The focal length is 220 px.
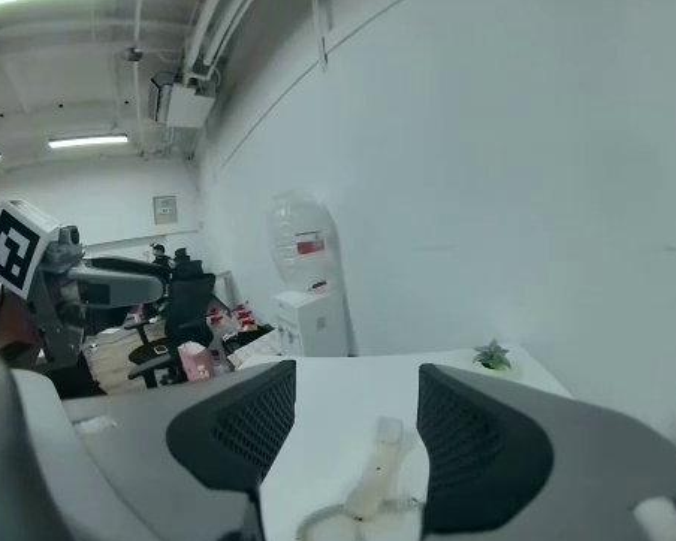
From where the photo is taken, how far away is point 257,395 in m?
0.075

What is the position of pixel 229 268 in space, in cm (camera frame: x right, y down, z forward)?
(-149.4, -1.8, 299.9)

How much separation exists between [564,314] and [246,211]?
7.756 ft

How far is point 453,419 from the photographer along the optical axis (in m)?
0.066

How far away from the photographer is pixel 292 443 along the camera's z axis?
39.9cm

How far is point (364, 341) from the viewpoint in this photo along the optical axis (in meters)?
1.143

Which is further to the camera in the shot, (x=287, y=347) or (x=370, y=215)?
(x=287, y=347)

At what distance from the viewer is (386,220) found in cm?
88.4

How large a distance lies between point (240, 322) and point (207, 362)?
1.898ft

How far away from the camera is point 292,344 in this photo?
3.692ft

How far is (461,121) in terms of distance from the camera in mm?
566

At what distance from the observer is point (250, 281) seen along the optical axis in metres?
2.362

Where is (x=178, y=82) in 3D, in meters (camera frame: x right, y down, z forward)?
(-1.737, -1.920, 1.677)

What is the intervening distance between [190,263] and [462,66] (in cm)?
230.3

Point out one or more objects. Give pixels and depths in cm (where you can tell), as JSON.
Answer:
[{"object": "small green plant", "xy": [494, 357], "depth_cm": 44.8}, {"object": "clear bottle", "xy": [296, 238]}, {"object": "white worktop", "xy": [328, 393], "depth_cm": 53.9}, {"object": "water dispenser", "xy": [310, 314]}, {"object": "pale telephone handset", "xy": [377, 465]}]

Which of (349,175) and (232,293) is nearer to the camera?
(349,175)

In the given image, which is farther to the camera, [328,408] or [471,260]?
[471,260]

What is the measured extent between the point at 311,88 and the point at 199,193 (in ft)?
12.995
